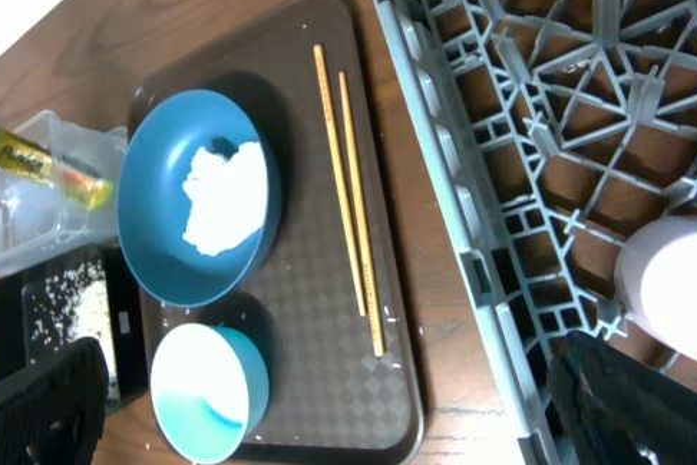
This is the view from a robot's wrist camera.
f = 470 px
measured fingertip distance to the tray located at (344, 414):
32.0 cm
